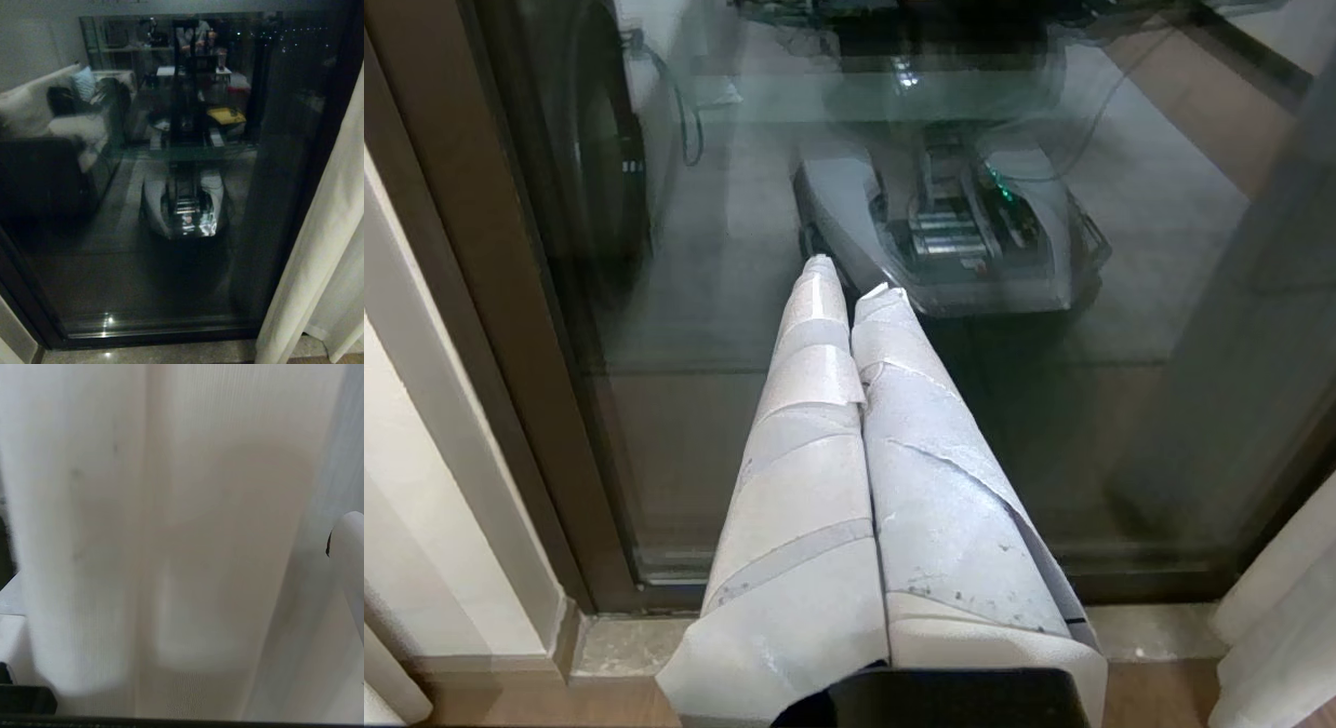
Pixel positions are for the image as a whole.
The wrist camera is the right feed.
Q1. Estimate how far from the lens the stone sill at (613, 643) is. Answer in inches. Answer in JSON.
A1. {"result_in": 38.7}

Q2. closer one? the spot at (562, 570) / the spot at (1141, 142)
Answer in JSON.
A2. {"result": "spot at (1141, 142)"}

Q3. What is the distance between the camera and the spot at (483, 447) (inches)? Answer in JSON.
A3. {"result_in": 28.2}

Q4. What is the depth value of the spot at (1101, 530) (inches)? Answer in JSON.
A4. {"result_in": 39.8}

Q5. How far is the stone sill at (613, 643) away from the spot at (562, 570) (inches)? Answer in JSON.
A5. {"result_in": 5.9}

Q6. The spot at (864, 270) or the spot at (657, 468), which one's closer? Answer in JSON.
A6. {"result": "spot at (864, 270)"}

